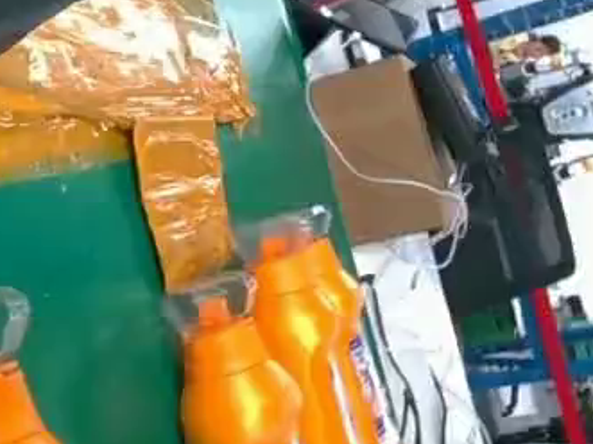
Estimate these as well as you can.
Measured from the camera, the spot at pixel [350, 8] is 887 mm away.
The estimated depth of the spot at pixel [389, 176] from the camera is 840 mm.
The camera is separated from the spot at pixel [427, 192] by 838 mm.
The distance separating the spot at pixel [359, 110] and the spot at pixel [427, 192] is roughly 114 mm.
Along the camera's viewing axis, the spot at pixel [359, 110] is 843 mm out.
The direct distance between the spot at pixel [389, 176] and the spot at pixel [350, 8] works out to 208 mm.
